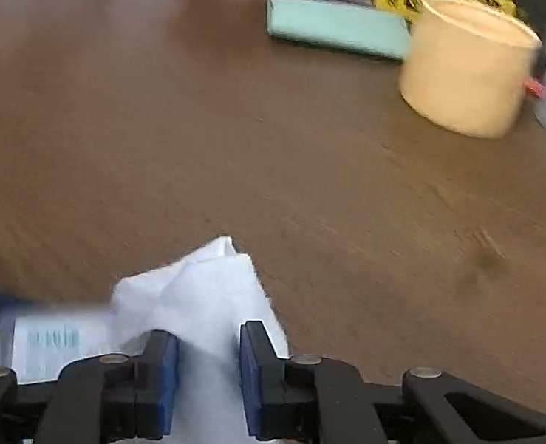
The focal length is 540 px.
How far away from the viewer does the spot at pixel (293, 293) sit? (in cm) 23.8 cm
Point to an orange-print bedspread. not found
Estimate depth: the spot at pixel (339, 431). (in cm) 7.4 cm
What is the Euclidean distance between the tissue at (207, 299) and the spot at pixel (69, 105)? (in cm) 23.2 cm
